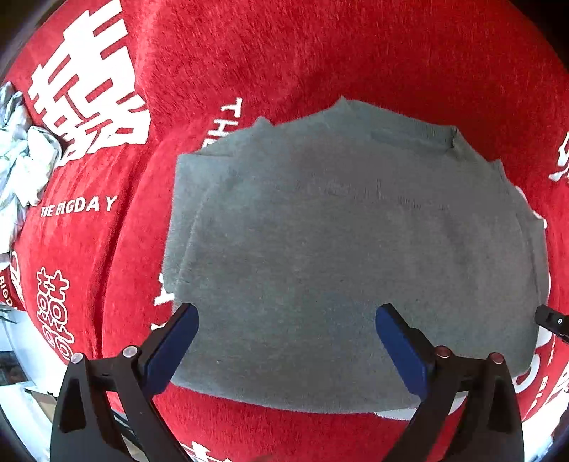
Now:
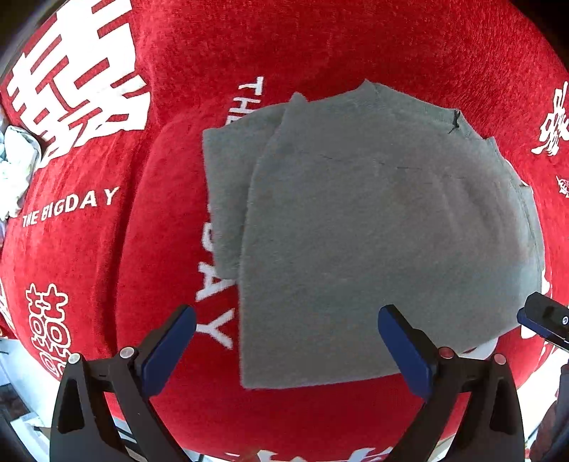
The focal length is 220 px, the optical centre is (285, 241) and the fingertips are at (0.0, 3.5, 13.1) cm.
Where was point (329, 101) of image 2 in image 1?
[298, 123]
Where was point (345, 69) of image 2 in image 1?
[318, 87]
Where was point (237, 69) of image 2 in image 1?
[216, 92]
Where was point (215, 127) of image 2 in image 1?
[192, 150]
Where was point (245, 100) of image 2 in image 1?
[224, 122]
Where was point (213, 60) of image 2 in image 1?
[194, 84]
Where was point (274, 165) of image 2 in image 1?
[224, 193]
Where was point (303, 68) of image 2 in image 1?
[276, 89]
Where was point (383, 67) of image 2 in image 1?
[360, 83]
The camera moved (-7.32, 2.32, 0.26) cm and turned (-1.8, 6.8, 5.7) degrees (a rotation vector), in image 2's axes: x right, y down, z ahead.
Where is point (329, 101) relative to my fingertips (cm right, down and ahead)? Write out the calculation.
In image 1: (298, 123)
Lens distortion: too large to triangulate
Depth ≈ 21.2 cm
Right of the camera ≈ 5.0 cm
Down from the camera ≈ -16.1 cm
From the fingertips = (right, down, depth) - fingertips = (5.0, -16.1, 21.2) - (0.0, 3.5, 13.1) = (5.0, -19.6, 8.1) cm
If I closed now, would that point be between the fingertips? no
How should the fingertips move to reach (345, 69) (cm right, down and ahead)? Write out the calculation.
In image 1: (318, 87)
Lens distortion: too large to triangulate
Depth ≈ 18.7 cm
Right of the camera ≈ 6.8 cm
Down from the camera ≈ -19.7 cm
From the fingertips = (right, down, depth) - fingertips = (6.8, -19.7, 18.7) - (0.0, 3.5, 13.1) = (6.8, -23.2, 5.6) cm
If I closed now, would that point be between the fingertips? no
